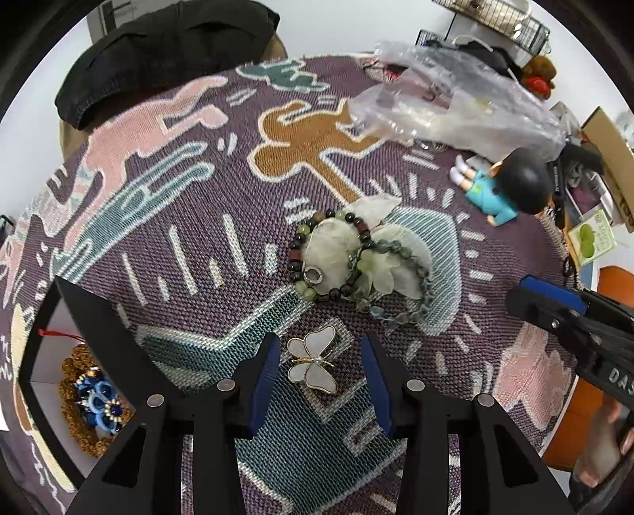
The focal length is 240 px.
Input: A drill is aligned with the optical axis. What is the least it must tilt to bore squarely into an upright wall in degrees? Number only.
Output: 65
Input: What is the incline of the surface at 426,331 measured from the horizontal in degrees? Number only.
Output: 0
